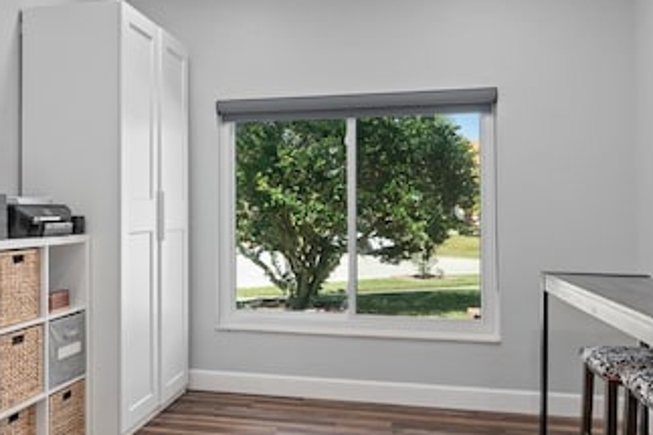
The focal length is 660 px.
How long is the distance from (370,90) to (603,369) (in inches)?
78.4

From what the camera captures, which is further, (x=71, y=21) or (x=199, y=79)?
(x=199, y=79)

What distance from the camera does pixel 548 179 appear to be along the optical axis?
12.3 feet

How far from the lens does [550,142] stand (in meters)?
3.74

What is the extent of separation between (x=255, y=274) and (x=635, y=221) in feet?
7.07

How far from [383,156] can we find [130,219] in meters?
1.57

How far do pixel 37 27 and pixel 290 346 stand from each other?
88.5 inches

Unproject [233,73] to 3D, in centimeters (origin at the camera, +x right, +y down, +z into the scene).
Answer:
(-58, -88, 399)

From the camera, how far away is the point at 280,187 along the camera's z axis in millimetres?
4094

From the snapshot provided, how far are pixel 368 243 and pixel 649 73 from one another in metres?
1.71

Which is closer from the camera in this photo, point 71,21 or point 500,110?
point 71,21

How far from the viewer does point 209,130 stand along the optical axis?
4016mm

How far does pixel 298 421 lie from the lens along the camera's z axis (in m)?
3.50

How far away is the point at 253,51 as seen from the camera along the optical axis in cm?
396

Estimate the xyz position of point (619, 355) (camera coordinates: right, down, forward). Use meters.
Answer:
(1.10, 0.52, 2.64)

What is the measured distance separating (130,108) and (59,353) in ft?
3.93

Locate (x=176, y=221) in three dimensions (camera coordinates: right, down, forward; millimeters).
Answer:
(-881, 24, 3795)

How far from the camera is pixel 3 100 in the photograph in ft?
9.80

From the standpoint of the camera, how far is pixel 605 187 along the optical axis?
3.70 m

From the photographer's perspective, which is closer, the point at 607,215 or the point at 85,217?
the point at 85,217

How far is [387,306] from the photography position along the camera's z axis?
4007mm
